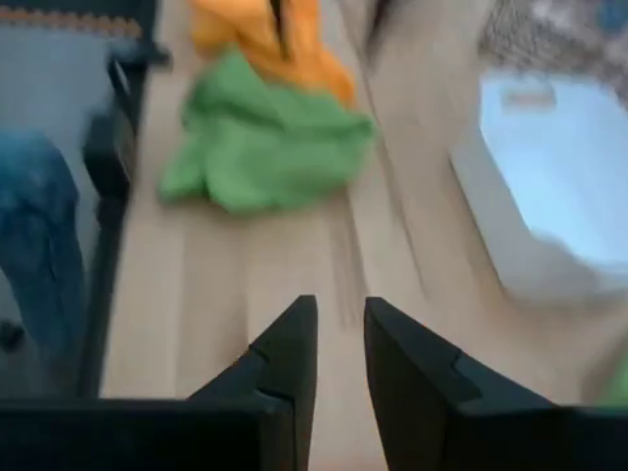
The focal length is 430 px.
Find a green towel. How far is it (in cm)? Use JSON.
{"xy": [276, 141], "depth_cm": 33.1}
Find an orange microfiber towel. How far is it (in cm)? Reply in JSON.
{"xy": [229, 21], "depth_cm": 42.9}
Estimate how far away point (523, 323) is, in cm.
33.4
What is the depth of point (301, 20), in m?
0.455
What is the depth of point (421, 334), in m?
0.082
